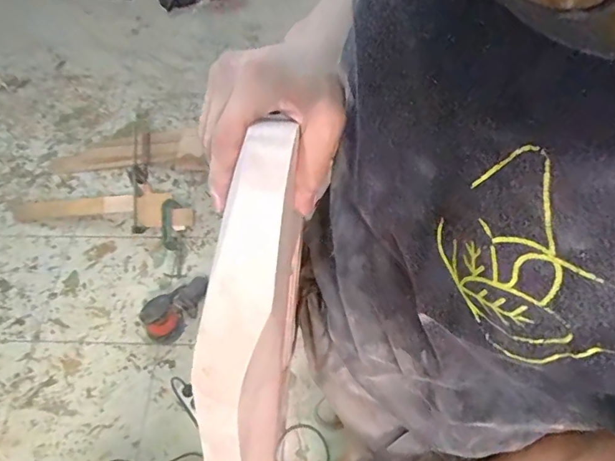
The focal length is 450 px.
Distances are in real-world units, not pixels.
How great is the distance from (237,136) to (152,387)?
119.7cm

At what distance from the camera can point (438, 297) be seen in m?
0.251

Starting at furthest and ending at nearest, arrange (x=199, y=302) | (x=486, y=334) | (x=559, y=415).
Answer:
(x=199, y=302), (x=559, y=415), (x=486, y=334)

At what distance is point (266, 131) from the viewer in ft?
0.867

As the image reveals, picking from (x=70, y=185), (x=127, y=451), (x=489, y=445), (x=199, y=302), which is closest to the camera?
(x=489, y=445)

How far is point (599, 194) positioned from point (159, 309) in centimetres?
127.5

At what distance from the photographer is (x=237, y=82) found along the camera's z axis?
0.266 meters

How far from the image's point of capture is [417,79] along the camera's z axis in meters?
0.221

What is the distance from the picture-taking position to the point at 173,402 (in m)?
1.250

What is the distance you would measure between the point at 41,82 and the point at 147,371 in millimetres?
1472

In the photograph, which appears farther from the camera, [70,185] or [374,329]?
[70,185]

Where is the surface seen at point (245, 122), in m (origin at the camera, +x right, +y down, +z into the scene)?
(-0.037, -0.064, 0.264)

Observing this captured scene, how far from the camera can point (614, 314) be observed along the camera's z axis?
6.86 inches

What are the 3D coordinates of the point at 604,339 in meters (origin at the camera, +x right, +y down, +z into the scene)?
(0.119, 0.044, 0.186)

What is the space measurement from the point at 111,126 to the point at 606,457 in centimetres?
189.9

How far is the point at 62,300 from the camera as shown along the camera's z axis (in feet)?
4.553

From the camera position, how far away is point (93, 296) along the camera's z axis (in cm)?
140.4

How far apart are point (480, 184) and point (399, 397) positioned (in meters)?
0.233

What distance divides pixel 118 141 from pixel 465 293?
5.817ft

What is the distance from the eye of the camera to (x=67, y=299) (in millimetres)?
1393

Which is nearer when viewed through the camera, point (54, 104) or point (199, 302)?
point (199, 302)

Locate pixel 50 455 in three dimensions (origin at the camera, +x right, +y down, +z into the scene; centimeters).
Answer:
(-67.8, 59.1, 113.6)
